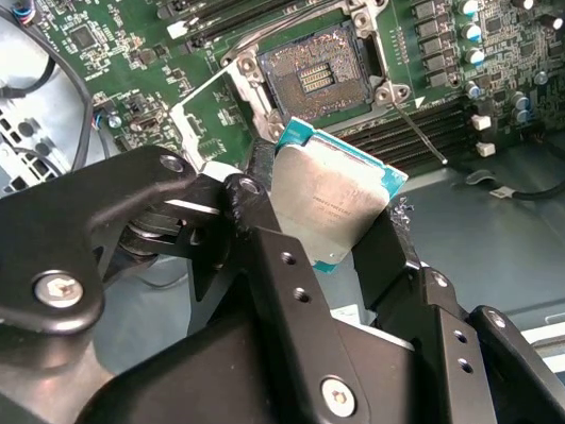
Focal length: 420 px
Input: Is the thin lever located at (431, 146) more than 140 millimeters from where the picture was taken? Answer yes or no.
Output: Yes
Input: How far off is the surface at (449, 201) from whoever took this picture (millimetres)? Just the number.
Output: 271
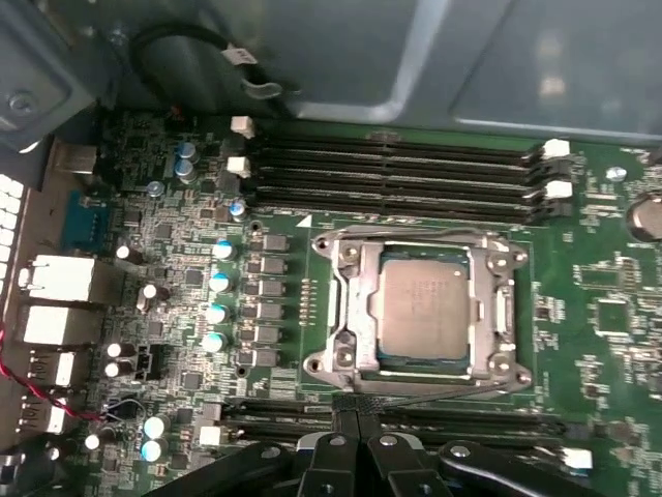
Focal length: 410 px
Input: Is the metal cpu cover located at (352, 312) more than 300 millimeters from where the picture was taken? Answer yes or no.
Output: No
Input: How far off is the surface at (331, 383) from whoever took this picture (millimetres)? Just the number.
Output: 180
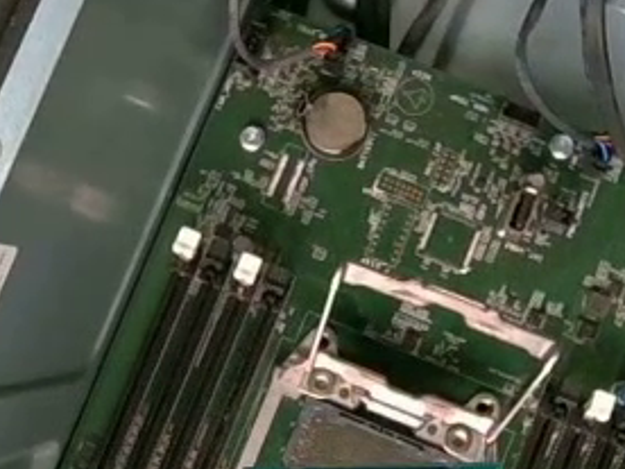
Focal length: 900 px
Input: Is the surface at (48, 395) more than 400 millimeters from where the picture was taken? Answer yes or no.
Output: No
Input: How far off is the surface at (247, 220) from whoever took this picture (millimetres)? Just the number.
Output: 292
